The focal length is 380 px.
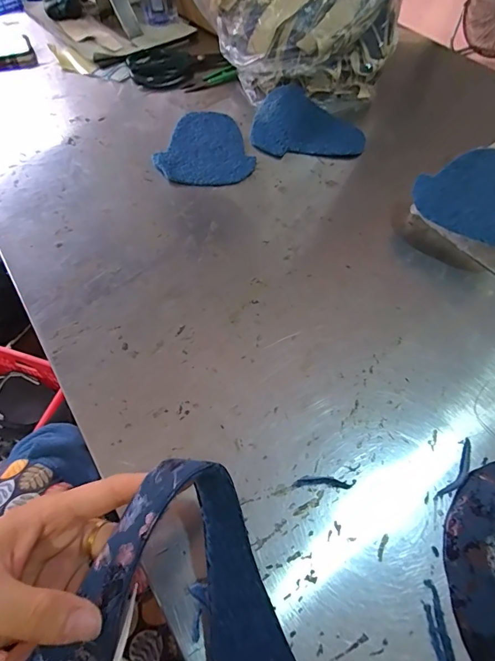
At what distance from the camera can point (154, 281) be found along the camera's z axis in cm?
39.5

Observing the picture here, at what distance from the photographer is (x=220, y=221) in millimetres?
440

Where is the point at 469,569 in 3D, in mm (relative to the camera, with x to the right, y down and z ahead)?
(146, 157, 253)

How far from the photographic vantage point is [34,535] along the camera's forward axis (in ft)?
0.64

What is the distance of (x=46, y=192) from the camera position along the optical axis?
46.9cm

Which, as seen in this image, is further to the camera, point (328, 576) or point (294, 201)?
point (294, 201)

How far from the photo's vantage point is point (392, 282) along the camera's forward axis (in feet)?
1.31

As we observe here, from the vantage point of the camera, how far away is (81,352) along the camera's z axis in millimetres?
348

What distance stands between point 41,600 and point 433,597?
0.771 ft

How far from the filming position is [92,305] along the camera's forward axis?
37.6 cm

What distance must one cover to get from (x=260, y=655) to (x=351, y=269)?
1.088 ft

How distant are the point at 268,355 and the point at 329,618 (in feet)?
0.64

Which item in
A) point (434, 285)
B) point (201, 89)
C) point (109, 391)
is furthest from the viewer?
point (201, 89)

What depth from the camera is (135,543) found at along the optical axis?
188 mm

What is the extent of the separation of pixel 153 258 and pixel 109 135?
259mm

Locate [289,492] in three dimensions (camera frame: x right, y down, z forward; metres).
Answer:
(0.031, 0.121, 0.285)

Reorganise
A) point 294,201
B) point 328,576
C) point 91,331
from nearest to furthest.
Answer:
point 328,576 < point 91,331 < point 294,201

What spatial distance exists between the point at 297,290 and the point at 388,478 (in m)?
0.19

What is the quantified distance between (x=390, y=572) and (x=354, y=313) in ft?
0.70

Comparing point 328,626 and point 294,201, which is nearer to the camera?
point 328,626

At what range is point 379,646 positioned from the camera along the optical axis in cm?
23.9

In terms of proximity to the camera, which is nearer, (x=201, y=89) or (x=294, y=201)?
(x=294, y=201)

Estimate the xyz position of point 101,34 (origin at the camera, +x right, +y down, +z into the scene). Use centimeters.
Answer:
(-26.0, -52.7, 68.2)
